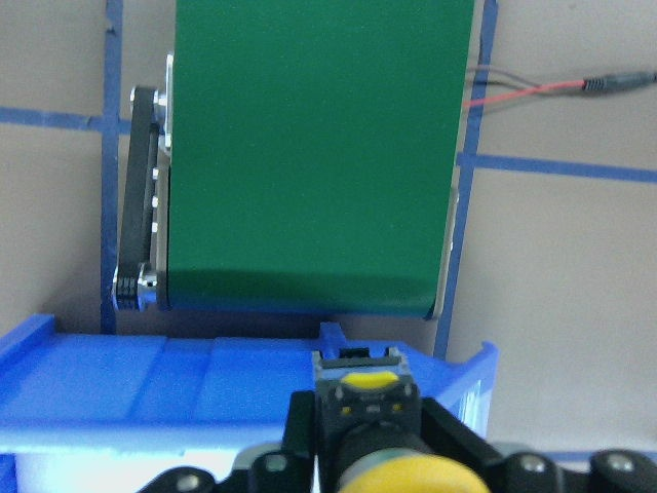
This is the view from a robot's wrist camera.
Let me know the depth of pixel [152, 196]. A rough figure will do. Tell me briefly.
Approximately 253 mm.
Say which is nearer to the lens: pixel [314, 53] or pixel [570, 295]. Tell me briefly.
Pixel [314, 53], it seems.
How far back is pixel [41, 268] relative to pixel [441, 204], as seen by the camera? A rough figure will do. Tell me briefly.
50 mm behind.
